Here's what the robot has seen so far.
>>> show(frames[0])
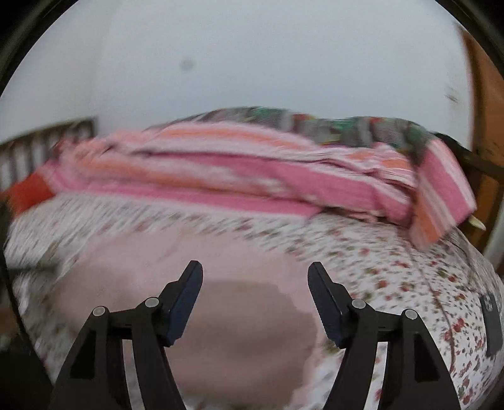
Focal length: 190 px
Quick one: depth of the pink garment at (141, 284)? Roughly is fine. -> about 23 centimetres
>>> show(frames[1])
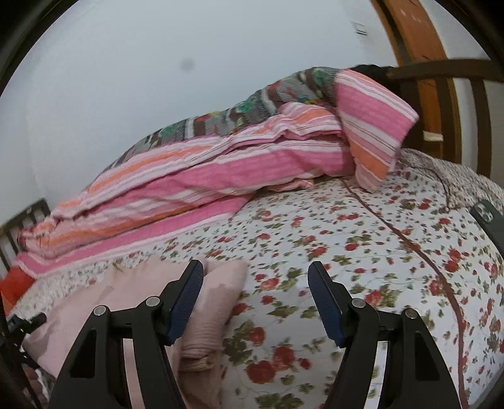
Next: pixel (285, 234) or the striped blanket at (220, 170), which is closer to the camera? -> pixel (285, 234)
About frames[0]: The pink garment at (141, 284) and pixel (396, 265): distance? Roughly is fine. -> about 46 centimetres
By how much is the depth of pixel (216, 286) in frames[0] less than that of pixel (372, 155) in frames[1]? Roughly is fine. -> 9 centimetres
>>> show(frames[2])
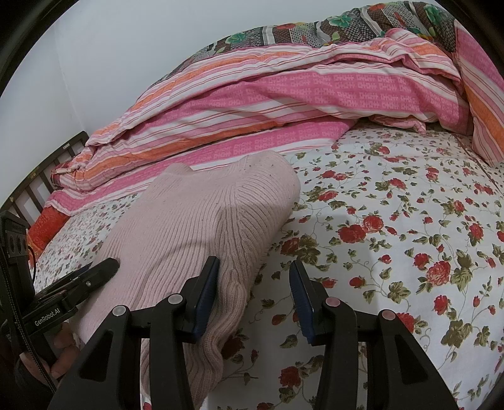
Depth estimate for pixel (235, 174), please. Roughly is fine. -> about 20 centimetres
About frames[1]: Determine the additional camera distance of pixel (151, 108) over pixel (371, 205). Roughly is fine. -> about 28 centimetres
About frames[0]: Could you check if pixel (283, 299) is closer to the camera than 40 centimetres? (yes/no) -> yes
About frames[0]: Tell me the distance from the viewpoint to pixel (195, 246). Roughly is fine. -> about 34 centimetres
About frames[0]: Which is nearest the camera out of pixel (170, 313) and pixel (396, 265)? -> pixel (170, 313)
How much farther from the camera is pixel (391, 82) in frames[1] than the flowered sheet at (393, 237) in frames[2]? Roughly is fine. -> 24 centimetres
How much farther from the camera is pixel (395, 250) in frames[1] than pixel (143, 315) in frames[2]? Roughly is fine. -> 12 centimetres
